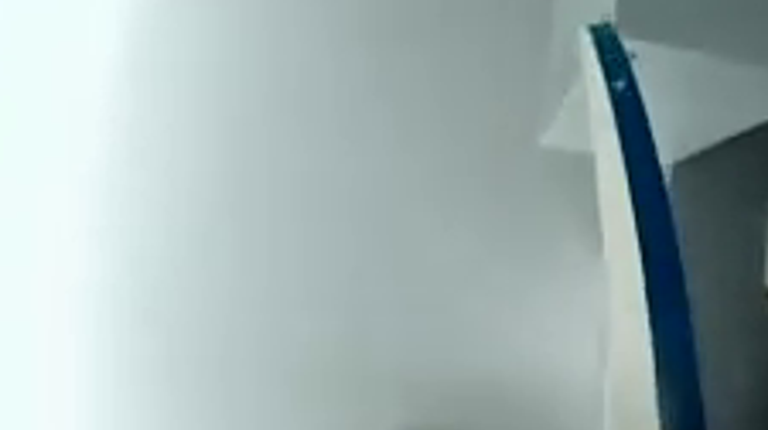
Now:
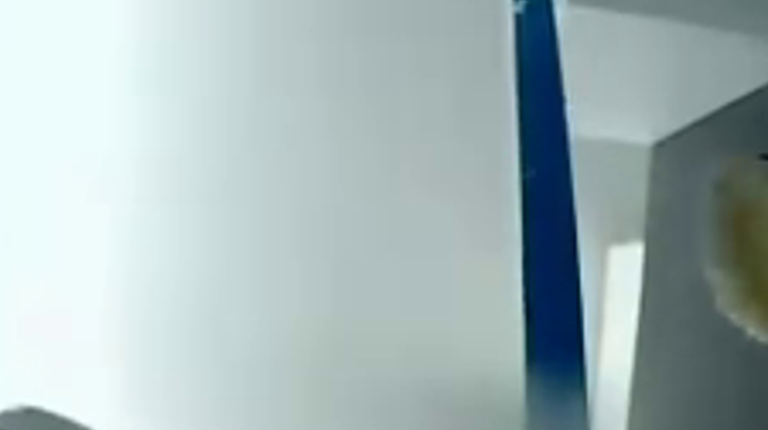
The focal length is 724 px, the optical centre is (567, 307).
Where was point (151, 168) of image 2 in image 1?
[168, 171]
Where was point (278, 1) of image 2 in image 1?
[299, 11]
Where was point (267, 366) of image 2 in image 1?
[277, 371]
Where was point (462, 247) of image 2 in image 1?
[473, 259]
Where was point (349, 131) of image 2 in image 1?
[366, 141]
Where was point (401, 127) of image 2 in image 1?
[416, 140]
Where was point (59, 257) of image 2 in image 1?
[73, 255]
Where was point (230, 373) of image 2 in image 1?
[240, 376]
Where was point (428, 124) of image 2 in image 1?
[443, 137]
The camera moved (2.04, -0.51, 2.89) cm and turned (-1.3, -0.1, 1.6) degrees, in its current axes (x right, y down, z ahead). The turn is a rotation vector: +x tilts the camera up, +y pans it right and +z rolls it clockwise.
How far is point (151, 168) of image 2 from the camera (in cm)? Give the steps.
In image 1: (168, 171)
Lens distortion: too large to triangulate
Depth ≈ 141.0 cm
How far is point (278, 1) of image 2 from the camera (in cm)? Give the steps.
In image 1: (299, 11)
Lens distortion: too large to triangulate
Depth ≈ 142.6 cm
